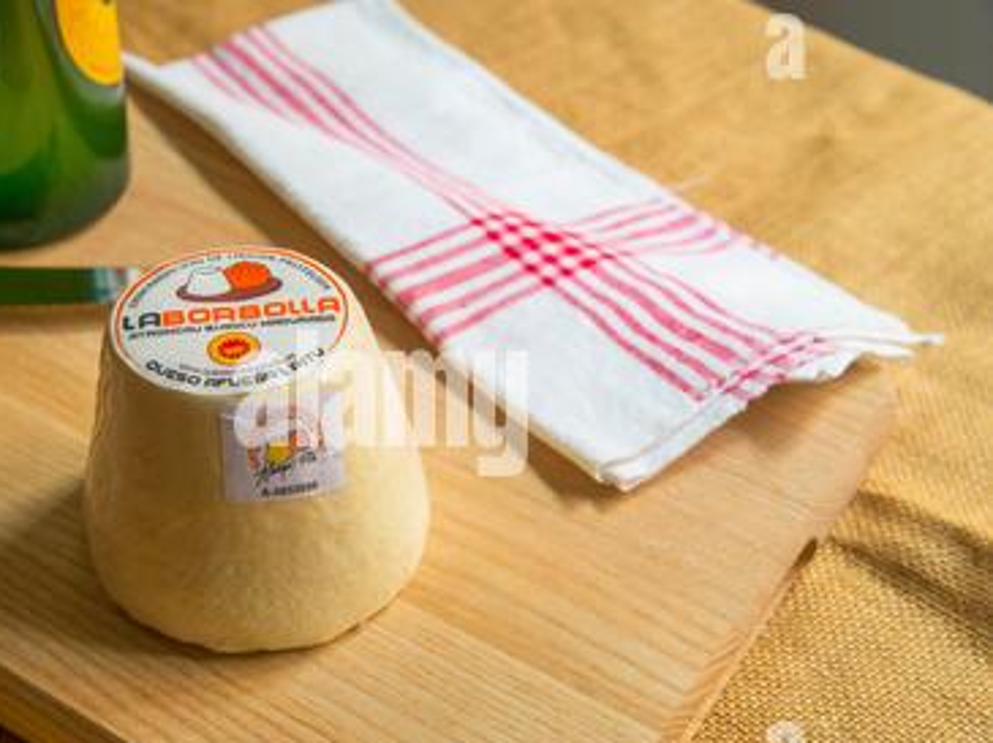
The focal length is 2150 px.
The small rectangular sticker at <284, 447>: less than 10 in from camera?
No
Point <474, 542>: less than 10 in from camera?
No
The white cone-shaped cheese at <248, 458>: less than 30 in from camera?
Yes
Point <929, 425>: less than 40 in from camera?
Yes
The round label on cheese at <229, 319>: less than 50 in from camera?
Yes
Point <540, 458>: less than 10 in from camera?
No
